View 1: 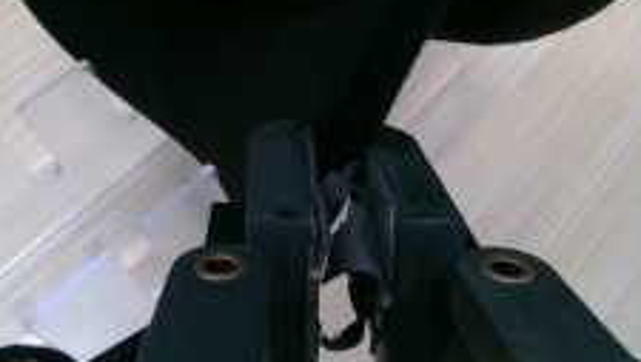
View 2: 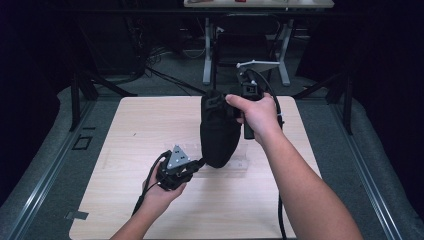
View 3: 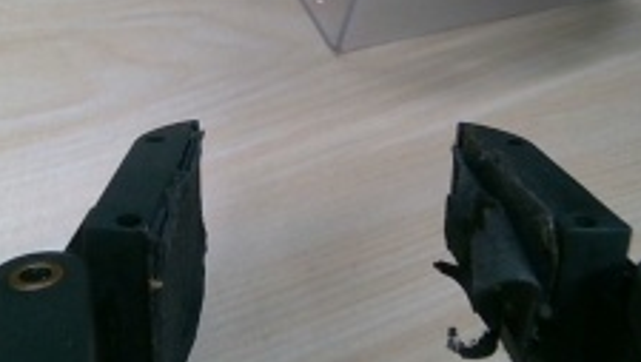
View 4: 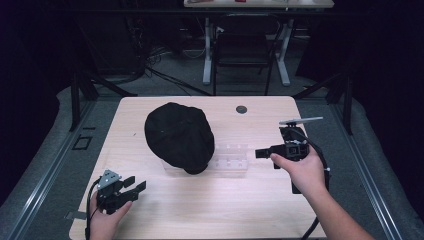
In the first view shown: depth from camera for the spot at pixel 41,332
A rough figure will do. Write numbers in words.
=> sixteen centimetres
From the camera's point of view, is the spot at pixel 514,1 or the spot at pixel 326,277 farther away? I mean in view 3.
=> the spot at pixel 514,1
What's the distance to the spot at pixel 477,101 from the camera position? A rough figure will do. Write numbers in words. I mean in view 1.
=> twenty-eight centimetres
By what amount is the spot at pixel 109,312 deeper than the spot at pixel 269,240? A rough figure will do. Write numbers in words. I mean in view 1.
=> ten centimetres
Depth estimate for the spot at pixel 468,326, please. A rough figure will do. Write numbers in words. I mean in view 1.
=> seven centimetres
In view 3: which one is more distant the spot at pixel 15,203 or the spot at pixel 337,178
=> the spot at pixel 337,178
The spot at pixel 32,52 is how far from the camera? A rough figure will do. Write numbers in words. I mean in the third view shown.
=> eighteen centimetres
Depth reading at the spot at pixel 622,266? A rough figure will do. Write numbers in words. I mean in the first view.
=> twenty-four centimetres
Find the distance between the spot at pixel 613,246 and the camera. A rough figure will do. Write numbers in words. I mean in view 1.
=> twenty-five centimetres
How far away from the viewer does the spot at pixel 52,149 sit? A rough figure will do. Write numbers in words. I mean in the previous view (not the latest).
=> seventeen centimetres
